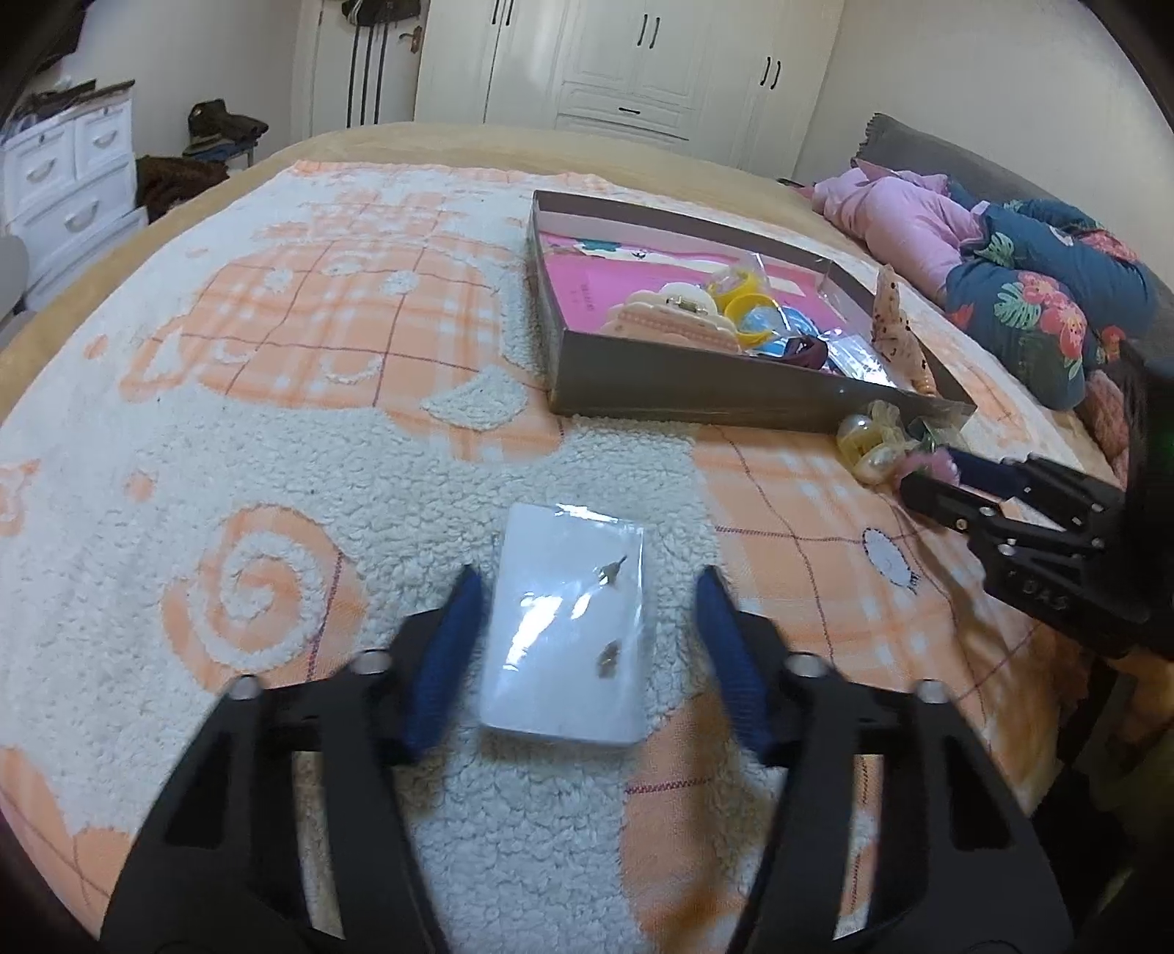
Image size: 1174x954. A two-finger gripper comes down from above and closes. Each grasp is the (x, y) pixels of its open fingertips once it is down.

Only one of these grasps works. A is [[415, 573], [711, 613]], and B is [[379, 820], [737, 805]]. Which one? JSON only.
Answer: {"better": "A", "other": "misses"}

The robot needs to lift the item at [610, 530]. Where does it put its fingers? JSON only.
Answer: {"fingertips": [[451, 608], [676, 638]]}

